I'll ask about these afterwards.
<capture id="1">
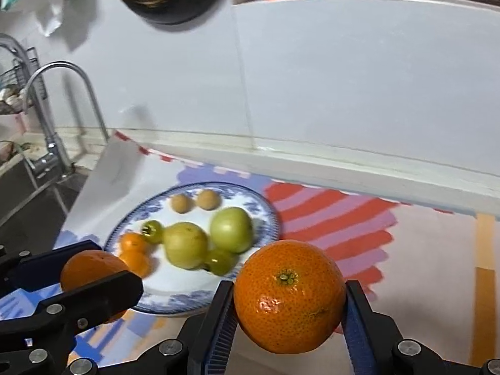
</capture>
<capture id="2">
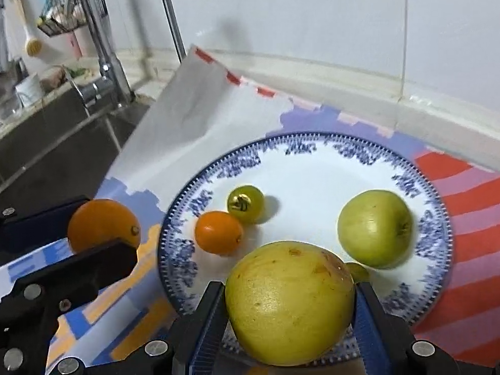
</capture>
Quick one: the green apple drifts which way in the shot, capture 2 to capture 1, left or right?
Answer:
left
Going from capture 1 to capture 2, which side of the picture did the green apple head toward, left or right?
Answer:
right
